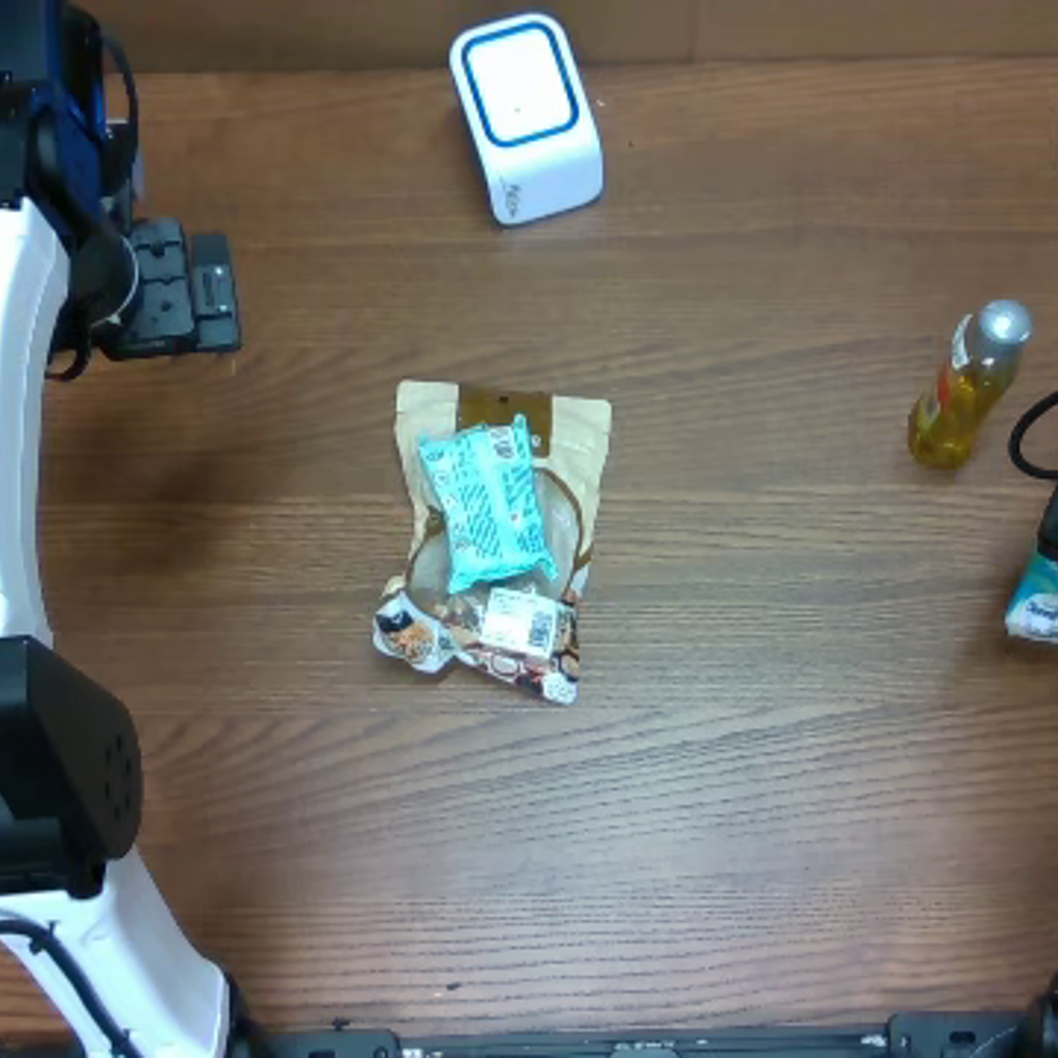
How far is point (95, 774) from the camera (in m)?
0.489
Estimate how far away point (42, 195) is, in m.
0.522
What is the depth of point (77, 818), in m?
0.478
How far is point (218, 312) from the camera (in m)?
0.722
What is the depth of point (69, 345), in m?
0.690
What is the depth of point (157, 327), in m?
0.697
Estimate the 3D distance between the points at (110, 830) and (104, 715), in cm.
4.2
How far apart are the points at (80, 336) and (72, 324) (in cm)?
1.9
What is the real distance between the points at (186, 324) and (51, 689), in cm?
29.4
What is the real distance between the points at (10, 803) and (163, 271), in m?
0.328
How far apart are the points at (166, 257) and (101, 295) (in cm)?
6.7
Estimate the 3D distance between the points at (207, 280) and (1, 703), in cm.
34.6
